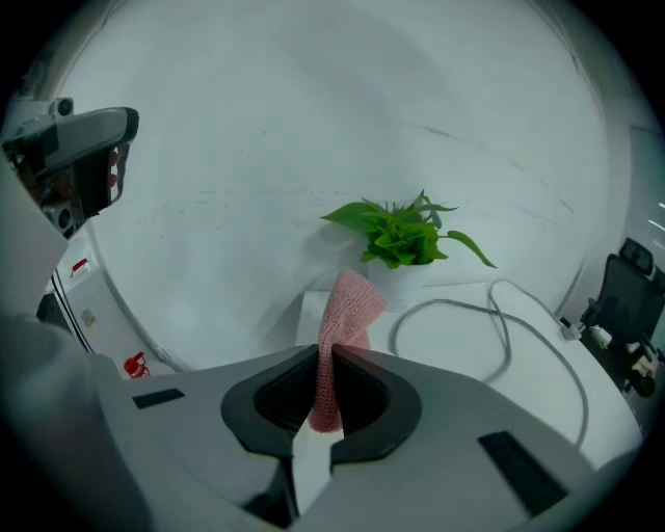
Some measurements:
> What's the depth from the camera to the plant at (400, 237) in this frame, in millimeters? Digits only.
190
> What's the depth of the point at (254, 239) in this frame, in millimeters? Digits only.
282
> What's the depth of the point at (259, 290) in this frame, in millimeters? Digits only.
329
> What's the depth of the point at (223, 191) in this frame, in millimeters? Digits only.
240
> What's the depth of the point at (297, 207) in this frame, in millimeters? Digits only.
262
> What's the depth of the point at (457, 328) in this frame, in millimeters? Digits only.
210
